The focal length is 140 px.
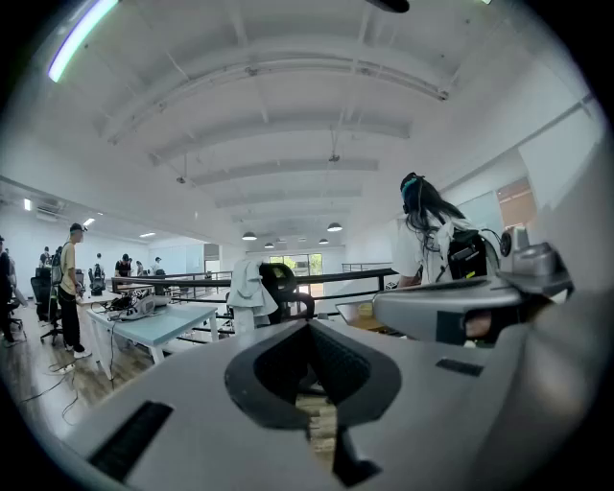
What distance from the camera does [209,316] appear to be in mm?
1209

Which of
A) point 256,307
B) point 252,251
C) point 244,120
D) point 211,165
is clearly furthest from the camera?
point 252,251

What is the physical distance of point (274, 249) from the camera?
288.21 inches

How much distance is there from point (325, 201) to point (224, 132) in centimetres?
428.6

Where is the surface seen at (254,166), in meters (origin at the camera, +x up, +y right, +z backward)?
(2.341, -1.546, -3.843)

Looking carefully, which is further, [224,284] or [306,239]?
[306,239]

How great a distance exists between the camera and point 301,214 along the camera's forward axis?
6.457 metres

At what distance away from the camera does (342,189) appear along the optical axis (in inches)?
205.88

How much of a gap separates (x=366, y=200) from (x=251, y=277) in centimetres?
562.2

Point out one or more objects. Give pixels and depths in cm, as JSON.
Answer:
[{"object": "white garment", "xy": [252, 292], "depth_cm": 60.3}]

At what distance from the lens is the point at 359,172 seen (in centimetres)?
424.4

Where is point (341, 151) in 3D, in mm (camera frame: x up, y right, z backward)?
(2473, 906, -3389)

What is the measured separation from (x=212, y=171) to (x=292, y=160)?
2432mm

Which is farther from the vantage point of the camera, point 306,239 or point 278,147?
point 306,239

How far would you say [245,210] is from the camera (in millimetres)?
5979

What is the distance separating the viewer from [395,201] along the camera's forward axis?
141.05 inches

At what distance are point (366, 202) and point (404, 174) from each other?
222.5 cm

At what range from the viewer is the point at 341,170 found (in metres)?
4.003
